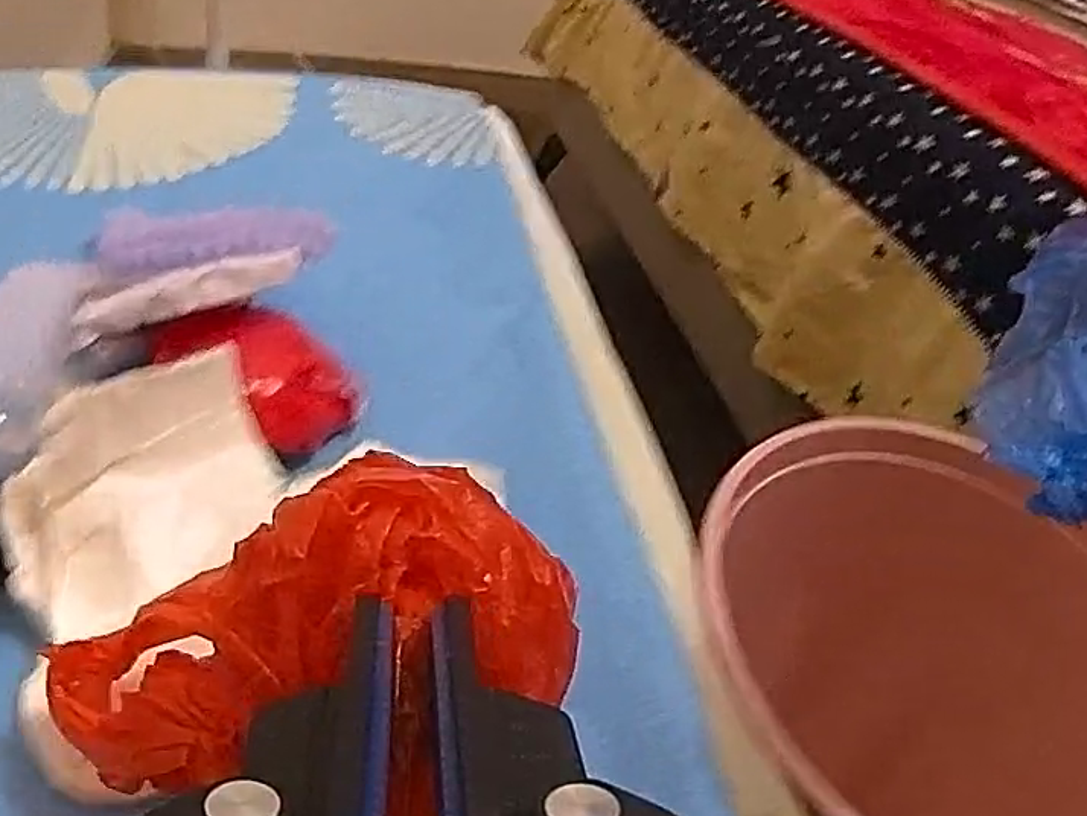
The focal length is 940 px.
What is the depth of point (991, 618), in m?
0.39
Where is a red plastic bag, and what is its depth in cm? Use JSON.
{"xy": [300, 395], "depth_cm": 31.5}
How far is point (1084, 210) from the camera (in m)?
0.39
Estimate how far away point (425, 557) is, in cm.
12.5
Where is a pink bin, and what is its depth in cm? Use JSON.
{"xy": [985, 698], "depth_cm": 39.2}
